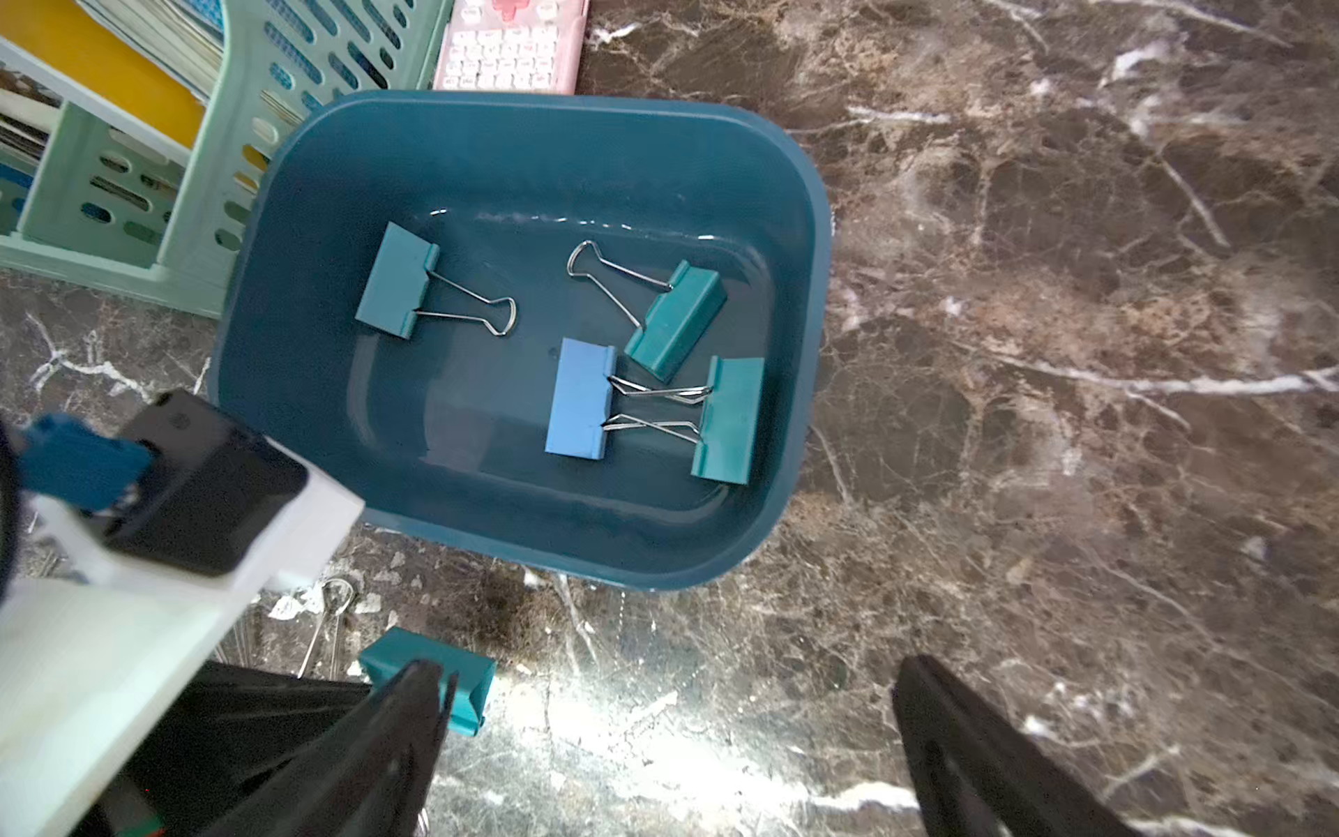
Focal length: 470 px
> please estimate depth for the organizer
Answer in inches.
9.2 inches
> Which one is less deep in the scene, the bare table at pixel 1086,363 or the box?
The box
> Width across the end clip at pixel 729,420, please. Answer in inches.
1.0 inches
> Longest side of the end clip at pixel 729,420 — how long in inches?
2.0 inches
> Determine the distance from the box at pixel 812,254 to the lone clip at pixel 397,280. Answer in inches.
8.3 inches
> Which is farther out, the lone clip at pixel 397,280 or the end clip at pixel 729,420?
The lone clip
> Give me the depth of the blue clip at pixel 579,397. Answer in inches.
8.6 inches
